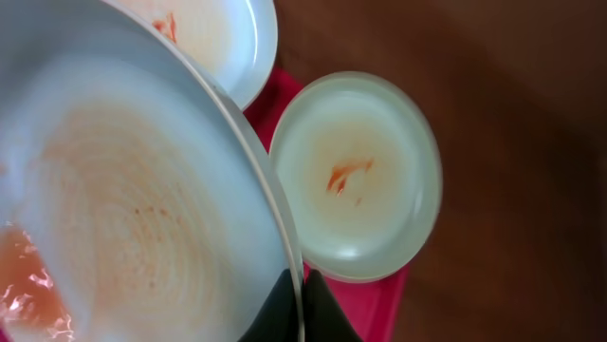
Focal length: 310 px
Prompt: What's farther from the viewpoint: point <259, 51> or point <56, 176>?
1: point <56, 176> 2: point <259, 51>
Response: 2: point <259, 51>

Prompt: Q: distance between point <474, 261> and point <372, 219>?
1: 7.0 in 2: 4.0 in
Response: 1: 7.0 in

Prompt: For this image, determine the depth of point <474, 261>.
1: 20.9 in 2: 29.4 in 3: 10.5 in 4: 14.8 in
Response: 4: 14.8 in

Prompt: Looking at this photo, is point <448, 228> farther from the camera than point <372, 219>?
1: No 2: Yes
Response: 2: Yes

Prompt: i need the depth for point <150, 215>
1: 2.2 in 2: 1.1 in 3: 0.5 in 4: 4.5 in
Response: 4: 4.5 in

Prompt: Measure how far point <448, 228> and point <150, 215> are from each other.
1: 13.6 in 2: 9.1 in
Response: 1: 13.6 in

